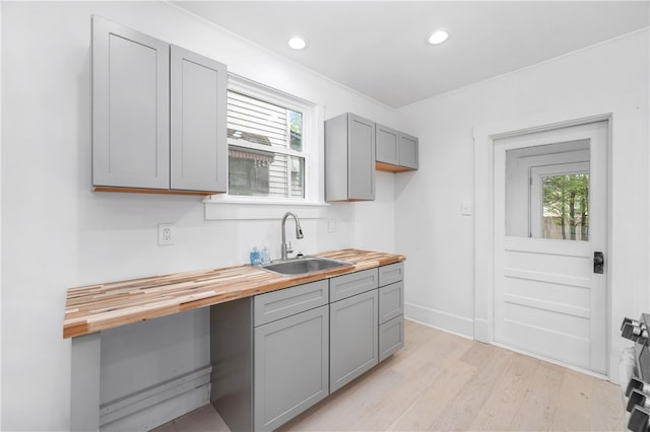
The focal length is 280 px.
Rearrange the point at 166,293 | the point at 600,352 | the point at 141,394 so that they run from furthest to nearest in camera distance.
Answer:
the point at 600,352 → the point at 141,394 → the point at 166,293

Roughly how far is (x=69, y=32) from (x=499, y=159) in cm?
336

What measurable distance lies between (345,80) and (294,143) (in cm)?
88

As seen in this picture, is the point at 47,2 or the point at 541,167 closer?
the point at 47,2

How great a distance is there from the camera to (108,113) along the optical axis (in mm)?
1360

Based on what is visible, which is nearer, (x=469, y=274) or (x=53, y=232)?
(x=53, y=232)

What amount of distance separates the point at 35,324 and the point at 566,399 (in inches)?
128

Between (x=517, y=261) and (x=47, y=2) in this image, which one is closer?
(x=47, y=2)

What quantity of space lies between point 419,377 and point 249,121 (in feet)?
8.01

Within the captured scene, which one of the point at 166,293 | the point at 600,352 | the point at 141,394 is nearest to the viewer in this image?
the point at 166,293

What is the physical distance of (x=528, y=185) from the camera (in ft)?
8.70

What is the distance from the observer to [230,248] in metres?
2.06

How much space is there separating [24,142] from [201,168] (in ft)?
2.59

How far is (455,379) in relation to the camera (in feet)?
7.23

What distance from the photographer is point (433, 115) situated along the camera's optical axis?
3203 mm

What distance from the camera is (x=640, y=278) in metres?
2.05

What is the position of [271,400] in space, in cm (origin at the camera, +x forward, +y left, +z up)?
(157, 30, -102)

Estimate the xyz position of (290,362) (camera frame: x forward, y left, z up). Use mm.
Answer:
(1661, 199, -860)

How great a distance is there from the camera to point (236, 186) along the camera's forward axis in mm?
2176

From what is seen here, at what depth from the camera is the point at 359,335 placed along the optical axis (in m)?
2.11

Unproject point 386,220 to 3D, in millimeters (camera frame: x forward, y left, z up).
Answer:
(3475, -753, -56)

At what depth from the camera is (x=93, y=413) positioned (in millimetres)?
1067

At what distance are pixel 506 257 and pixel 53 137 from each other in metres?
3.53
